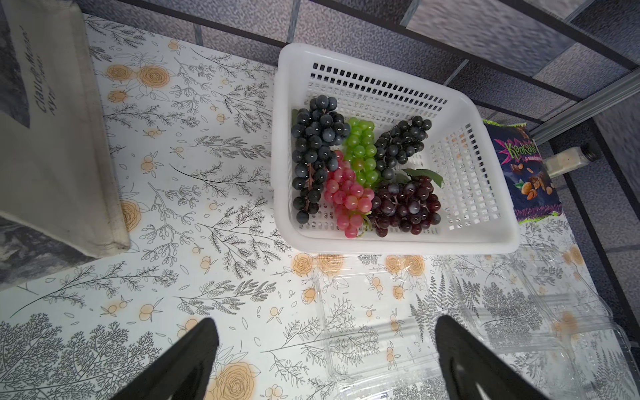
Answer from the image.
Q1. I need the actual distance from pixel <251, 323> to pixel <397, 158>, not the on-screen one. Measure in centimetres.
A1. 32.3 centimetres

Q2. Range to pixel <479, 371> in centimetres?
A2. 6.3 centimetres

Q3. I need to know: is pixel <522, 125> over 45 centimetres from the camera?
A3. Yep

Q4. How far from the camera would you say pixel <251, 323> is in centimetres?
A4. 26.7 centimetres

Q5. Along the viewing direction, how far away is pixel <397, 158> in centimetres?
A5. 39.5 centimetres

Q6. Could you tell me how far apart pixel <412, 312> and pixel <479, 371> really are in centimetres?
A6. 31.2 centimetres

